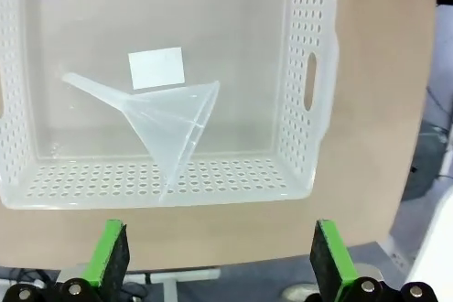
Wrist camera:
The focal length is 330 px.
estimated width of the white label	1.3 inches
depth at the white perforated basket	12.1 inches
